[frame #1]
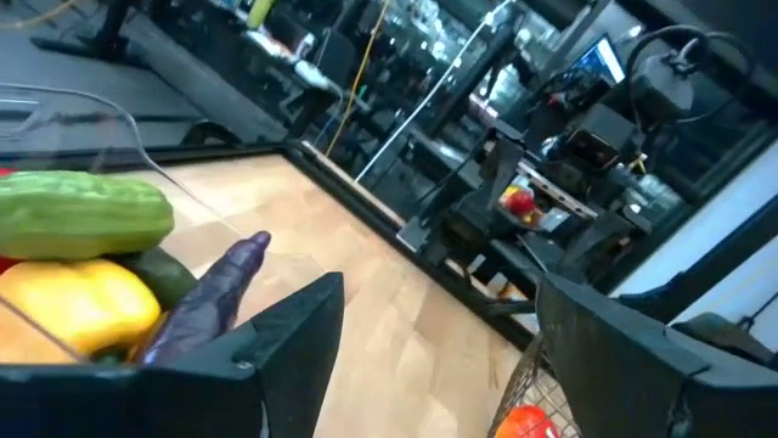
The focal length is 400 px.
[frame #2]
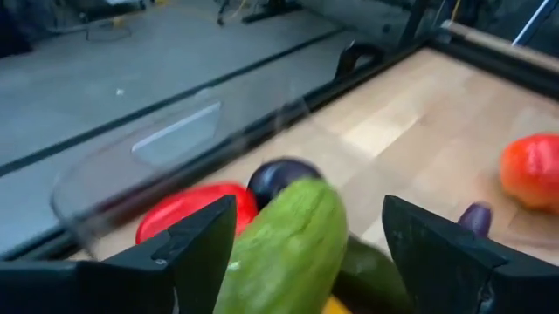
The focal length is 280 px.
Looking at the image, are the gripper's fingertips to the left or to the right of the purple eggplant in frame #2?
Left
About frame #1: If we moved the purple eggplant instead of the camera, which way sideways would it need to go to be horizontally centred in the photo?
Right
